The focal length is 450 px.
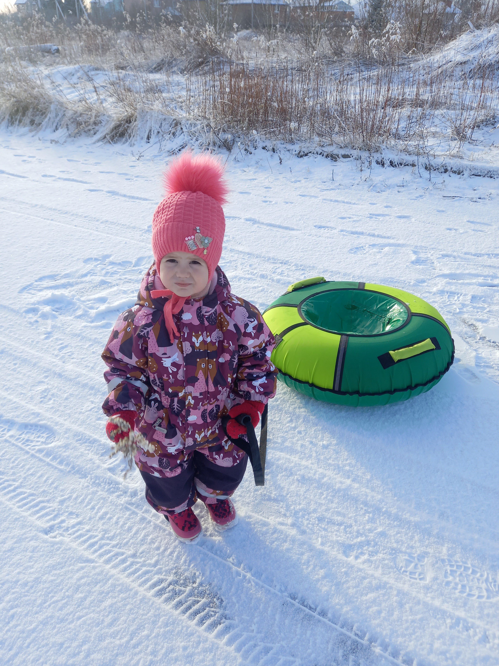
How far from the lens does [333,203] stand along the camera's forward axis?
15.8ft

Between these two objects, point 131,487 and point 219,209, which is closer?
point 219,209

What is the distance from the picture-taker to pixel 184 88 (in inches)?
323

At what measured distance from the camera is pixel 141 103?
23.8 ft

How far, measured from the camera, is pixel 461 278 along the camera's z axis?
132 inches

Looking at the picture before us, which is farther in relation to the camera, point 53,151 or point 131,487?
point 53,151

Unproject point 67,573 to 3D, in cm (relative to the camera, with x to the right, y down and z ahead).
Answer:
(-63, 83, 155)

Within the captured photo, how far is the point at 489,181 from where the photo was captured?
499 centimetres

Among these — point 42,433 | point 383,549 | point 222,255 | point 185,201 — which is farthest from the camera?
point 222,255

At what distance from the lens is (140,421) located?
1530 mm

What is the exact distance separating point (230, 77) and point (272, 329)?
5.45m

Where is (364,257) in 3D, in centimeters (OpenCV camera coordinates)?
(92, -61, 368)

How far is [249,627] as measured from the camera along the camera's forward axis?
142 cm

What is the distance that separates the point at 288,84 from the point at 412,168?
2646mm

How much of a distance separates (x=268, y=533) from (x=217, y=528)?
0.20 meters

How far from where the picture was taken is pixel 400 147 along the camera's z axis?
5682mm

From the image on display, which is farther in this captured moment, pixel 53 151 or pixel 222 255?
pixel 53 151

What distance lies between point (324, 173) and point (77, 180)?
308 cm

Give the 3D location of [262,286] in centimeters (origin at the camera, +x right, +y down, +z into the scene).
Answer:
(9, -33, 329)

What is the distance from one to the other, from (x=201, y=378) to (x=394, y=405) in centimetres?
127

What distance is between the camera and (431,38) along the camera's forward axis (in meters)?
8.36

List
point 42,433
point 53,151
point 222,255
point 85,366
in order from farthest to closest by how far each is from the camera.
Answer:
point 53,151 → point 222,255 → point 85,366 → point 42,433

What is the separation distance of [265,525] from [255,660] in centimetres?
47
